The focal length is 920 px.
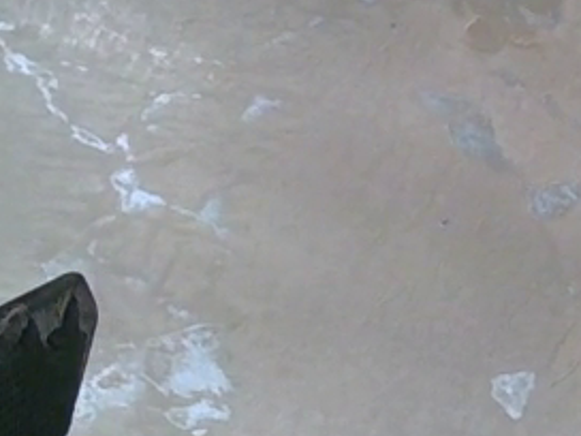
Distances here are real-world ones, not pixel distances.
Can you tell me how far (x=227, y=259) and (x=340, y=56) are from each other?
77 mm

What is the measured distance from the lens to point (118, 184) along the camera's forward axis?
30.6 centimetres

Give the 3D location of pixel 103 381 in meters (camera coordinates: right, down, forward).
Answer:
(-0.058, 0.052, 0.313)

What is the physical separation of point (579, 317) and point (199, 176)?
143 millimetres

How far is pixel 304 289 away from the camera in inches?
12.39

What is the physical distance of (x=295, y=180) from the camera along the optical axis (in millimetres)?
310

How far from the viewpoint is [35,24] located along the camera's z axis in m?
0.299

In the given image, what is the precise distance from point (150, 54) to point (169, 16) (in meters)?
0.014

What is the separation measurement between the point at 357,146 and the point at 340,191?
0.053ft

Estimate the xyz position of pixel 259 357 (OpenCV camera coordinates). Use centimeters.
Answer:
(-0.9, 4.6, 31.6)

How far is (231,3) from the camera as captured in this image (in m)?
0.302

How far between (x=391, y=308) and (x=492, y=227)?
0.045 metres

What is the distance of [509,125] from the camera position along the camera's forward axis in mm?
314

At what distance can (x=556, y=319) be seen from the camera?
0.323 meters

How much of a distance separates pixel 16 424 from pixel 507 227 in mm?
221

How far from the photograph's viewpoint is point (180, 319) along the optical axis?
312 mm

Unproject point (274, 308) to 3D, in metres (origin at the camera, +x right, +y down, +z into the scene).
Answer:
(-0.004, 0.030, 0.315)

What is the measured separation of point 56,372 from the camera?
0.141 metres
